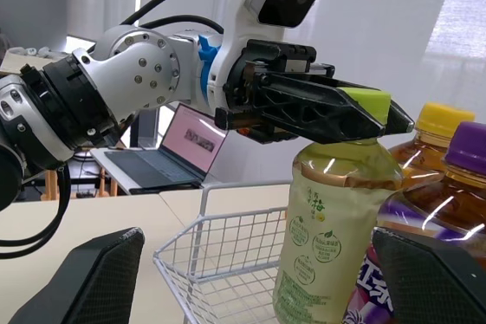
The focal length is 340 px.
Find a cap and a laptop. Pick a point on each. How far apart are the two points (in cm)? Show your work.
Cap: at (479, 148), depth ≈ 13.2 cm
Laptop: at (148, 170), depth ≈ 112.2 cm
Difference in the image plane ≈ 38.8 cm
Depth difference = 112.2 − 13.2 = 99.0 cm
Distance = √(difference in the image plane² + depth difference²) = √(38.8² + 99.0²) = 106.3 cm
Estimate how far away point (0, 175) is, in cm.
21.5
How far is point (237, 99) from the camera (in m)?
0.218
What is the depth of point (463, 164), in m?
0.138
